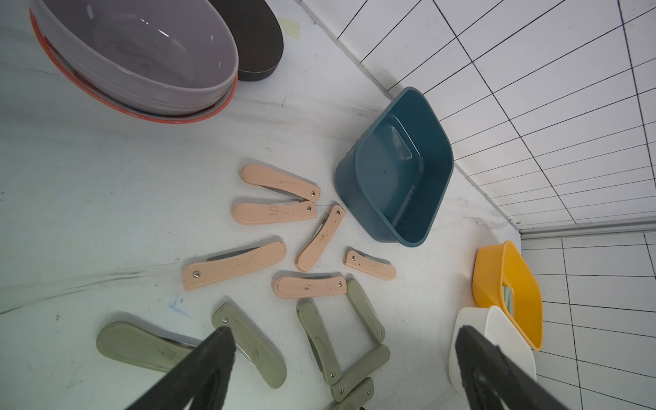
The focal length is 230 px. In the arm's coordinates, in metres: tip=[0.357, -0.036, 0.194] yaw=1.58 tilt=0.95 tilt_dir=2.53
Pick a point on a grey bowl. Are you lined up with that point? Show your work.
Grey bowl: pixel (153, 50)
Where the gripper would land if lowered straight down: (227, 298)
Gap right in the picture ≈ -0.090 m
Gap up in the picture ≈ 0.198 m
Picture right, in the arm's axes = (cos(yaw), sin(yaw)) = (cos(1.58), sin(1.58)) = (-0.009, 1.000)
Picture up, in the arm's axes = (-sin(yaw), cos(yaw)) = (-1.000, -0.009)
Move = gap right × picture right + gap up × picture up = -0.090 × (-0.009, 1.000) + 0.198 × (-1.000, -0.009) = (-0.197, -0.092) m
New position = tip + move = (0.357, -0.036) + (-0.197, -0.092) = (0.160, -0.128) m
Distance to move = √((-0.197)² + (-0.092)²) = 0.217 m
Lined up (within 0.02 m)? 0.217 ≥ 0.02, so no
